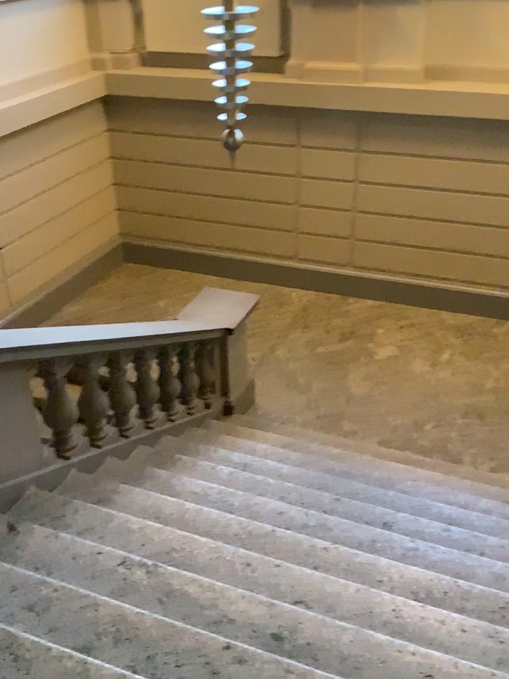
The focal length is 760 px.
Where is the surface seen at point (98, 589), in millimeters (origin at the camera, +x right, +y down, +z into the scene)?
(-576, 925, 2774)

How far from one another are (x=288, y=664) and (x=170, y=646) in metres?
0.39

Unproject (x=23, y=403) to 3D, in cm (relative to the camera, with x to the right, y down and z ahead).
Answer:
(-110, 31, 356)

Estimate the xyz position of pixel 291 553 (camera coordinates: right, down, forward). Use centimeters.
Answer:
(17, 96, 339)

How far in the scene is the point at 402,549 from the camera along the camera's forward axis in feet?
11.9

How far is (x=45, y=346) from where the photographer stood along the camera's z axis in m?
3.46

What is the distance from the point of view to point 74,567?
293 cm

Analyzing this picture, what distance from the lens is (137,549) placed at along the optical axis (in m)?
3.17

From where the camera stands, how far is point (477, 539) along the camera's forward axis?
3.91 m

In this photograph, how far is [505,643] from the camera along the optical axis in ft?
9.33

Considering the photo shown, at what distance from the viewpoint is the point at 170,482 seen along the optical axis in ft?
13.5

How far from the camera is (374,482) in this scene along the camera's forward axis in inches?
184

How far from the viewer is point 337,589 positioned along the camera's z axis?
3087 millimetres
